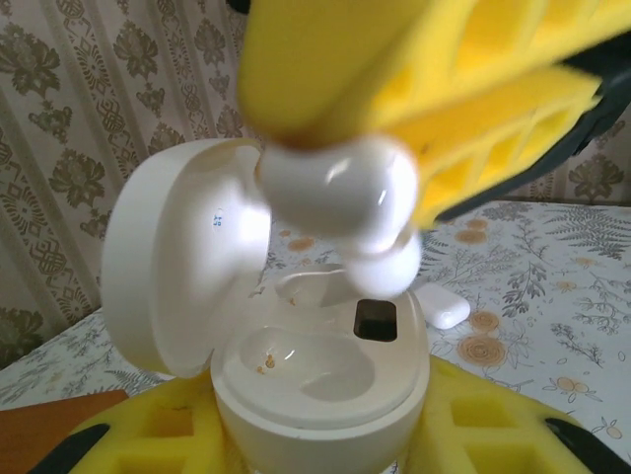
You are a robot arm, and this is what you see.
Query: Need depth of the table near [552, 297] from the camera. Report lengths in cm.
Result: around 38.0 centimetres
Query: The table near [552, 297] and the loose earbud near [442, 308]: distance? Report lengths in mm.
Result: around 119 millimetres
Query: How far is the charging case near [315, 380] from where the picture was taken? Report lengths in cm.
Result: around 6.3 centimetres
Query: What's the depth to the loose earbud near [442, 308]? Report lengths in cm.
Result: around 36.1 centimetres
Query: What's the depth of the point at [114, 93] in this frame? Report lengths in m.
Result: around 0.504 metres
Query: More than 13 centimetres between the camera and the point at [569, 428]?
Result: no
